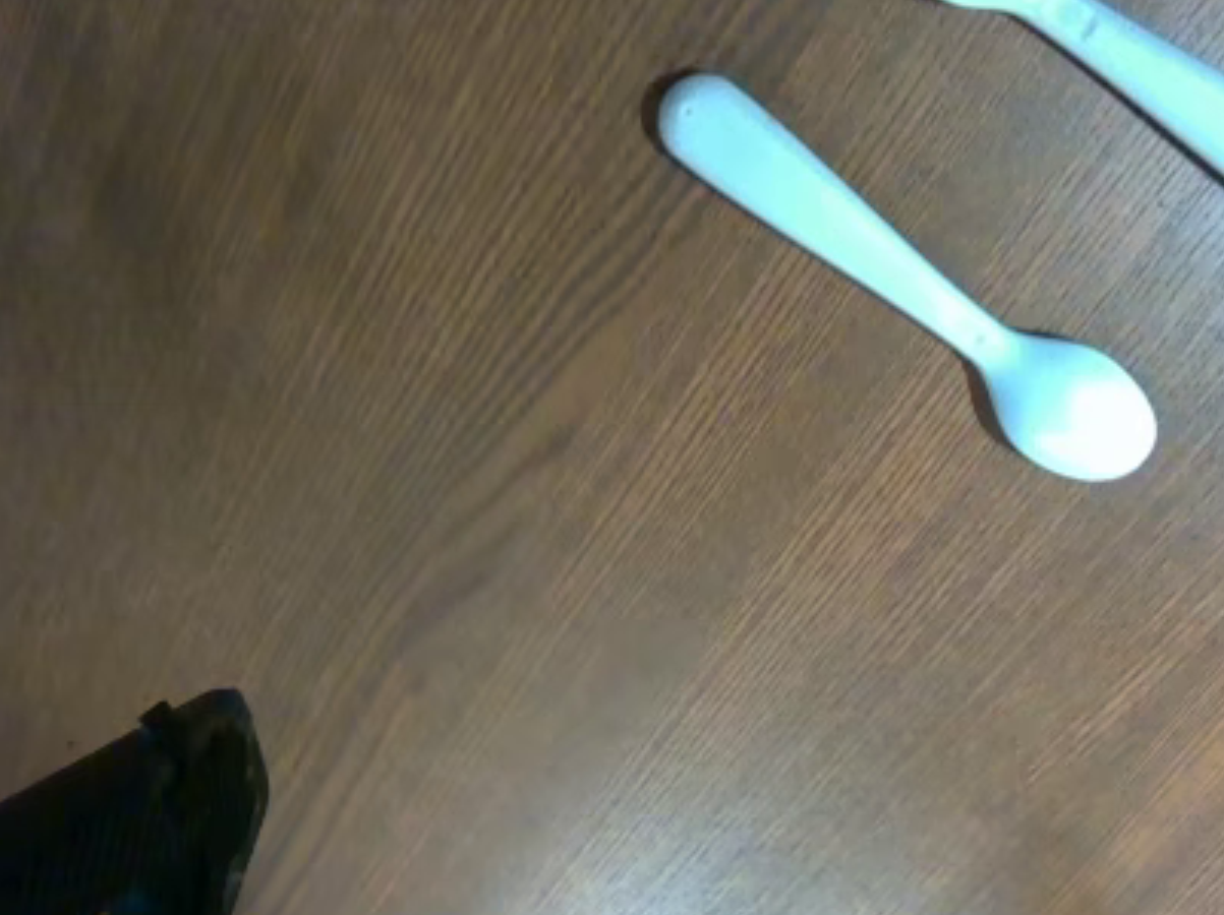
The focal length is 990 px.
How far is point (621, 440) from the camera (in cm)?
27.2
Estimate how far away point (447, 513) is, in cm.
28.0
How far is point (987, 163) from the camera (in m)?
0.246
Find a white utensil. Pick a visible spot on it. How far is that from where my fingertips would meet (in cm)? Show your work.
Where the fingertips would meet: at (736, 747), depth ≈ 9.5 cm
White utensil: at (1075, 416), depth ≈ 25.9 cm
Ahead = object depth - fingertip depth = 25.9 - 9.5 = 16.4 cm
Right of the fingertips ≈ 8.9 cm
Down from the fingertips ≈ -2.6 cm
Straight-line distance = √(ahead² + right² + down²) = √(16.4² + 8.9² + (-2.6)²) = 18.8 cm
